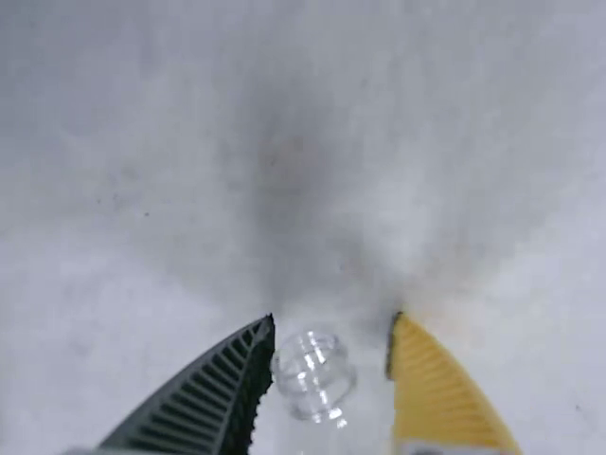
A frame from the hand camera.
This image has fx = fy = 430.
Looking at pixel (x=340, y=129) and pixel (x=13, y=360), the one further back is pixel (x=13, y=360).
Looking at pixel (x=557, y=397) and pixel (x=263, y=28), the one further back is pixel (x=557, y=397).
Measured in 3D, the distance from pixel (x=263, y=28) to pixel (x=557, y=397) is 0.14 m.
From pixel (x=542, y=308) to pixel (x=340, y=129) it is 0.08 m.
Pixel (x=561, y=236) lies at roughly 0.12 m from the camera.
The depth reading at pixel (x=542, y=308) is 0.13 m.
